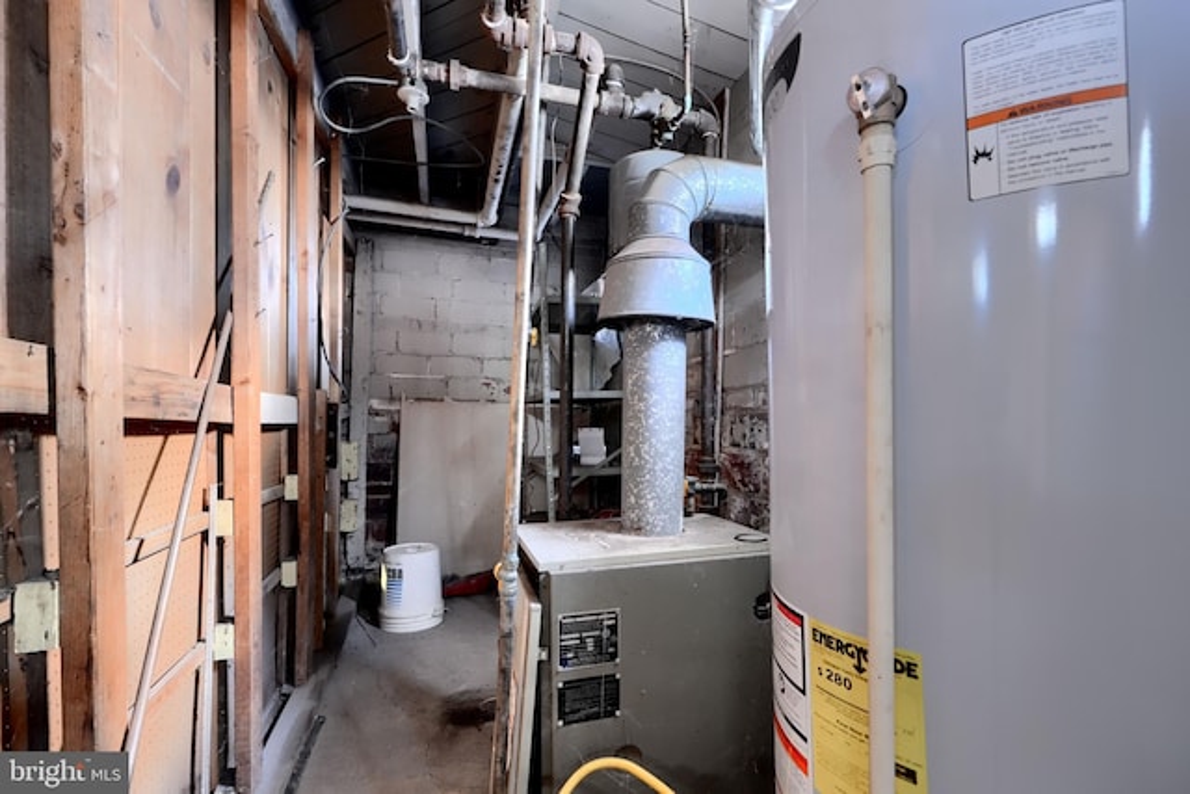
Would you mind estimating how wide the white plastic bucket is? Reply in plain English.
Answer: Maybe 0.25 metres.
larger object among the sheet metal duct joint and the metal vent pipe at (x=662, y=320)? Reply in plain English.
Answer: It'd be the metal vent pipe.
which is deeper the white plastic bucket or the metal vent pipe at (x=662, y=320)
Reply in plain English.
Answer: The white plastic bucket is further away.
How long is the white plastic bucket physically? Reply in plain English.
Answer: around 0.35 metres
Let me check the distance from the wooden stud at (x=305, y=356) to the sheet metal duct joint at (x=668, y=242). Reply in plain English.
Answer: My estimate is 1.25 metres.
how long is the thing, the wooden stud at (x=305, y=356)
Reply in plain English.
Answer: Around 2.12 metres long.
